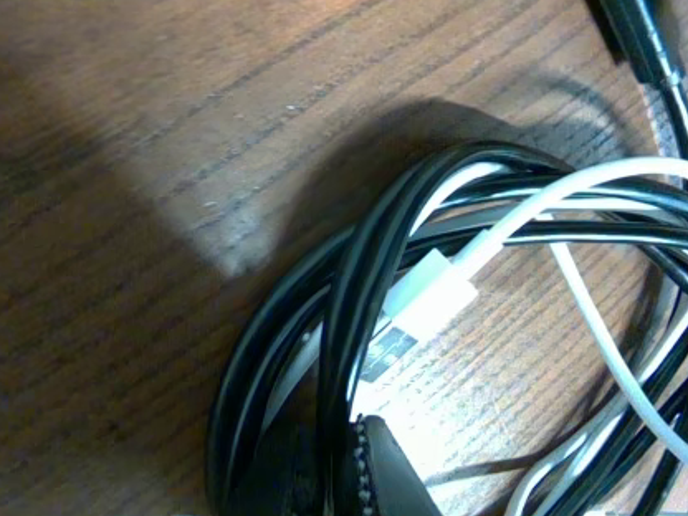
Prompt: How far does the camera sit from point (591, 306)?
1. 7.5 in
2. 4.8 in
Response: 2

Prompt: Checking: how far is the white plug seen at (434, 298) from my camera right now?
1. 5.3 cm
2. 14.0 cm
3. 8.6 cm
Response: 3

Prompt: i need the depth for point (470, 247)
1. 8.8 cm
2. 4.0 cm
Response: 1

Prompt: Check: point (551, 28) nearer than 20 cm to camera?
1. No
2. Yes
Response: 2

